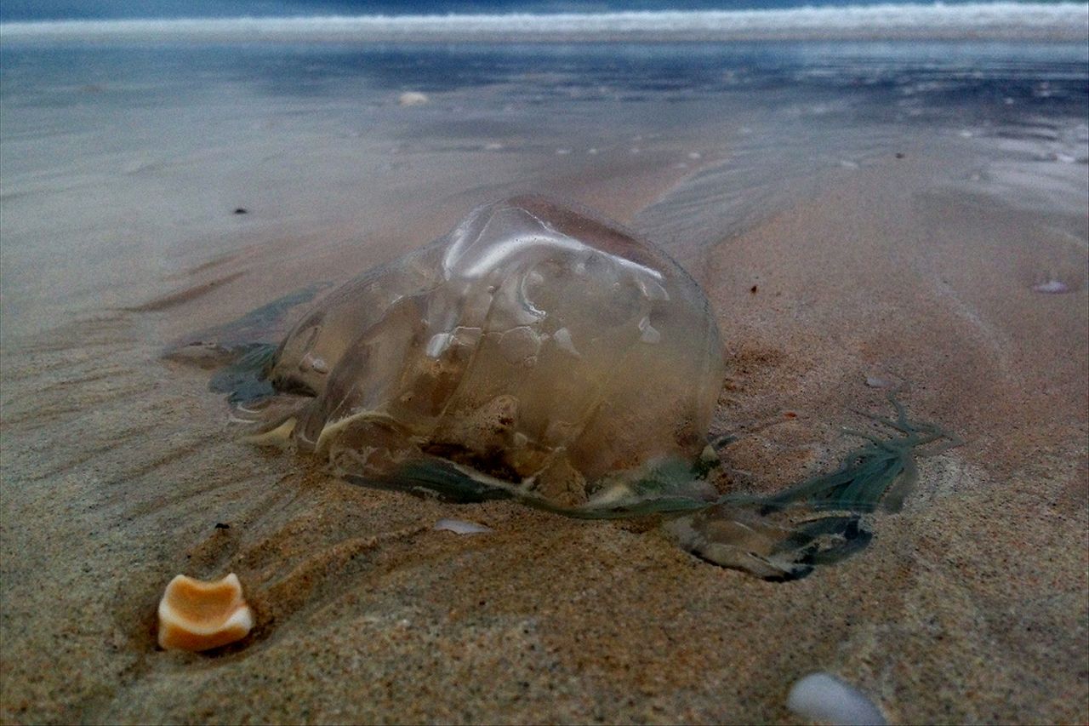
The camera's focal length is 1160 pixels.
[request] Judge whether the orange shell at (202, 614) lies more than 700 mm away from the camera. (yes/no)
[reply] No.
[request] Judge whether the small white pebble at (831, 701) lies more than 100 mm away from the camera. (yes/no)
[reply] Yes.
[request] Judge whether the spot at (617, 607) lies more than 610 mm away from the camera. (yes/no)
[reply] No.
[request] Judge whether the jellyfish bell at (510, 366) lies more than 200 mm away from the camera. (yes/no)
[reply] Yes.
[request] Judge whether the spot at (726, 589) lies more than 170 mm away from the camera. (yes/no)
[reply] Yes.
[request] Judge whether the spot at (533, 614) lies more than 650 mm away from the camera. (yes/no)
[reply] No.
